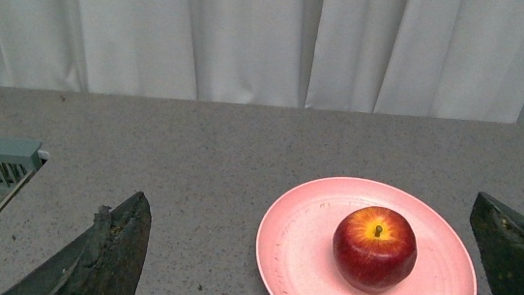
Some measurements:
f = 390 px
<question>How much is the width of the apple?</question>
<answer>A grasp on the apple requires a jaw opening of about 0.079 meters.</answer>
